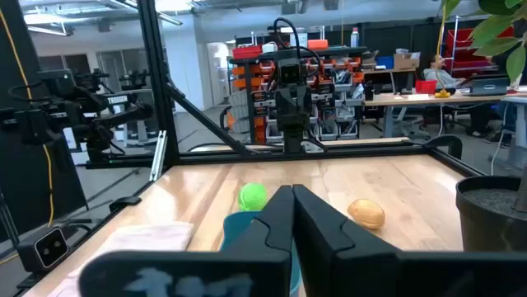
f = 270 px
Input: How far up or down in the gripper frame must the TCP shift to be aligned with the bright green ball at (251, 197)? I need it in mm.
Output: 195 down
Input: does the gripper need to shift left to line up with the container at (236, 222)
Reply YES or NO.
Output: YES
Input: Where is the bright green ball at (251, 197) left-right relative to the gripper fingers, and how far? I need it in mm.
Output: 36 to the left
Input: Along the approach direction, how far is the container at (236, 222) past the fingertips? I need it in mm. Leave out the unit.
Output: 223
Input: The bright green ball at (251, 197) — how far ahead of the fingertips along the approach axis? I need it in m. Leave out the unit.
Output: 0.328
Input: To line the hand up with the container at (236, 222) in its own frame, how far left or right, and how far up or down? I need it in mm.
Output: 51 to the left / 173 down
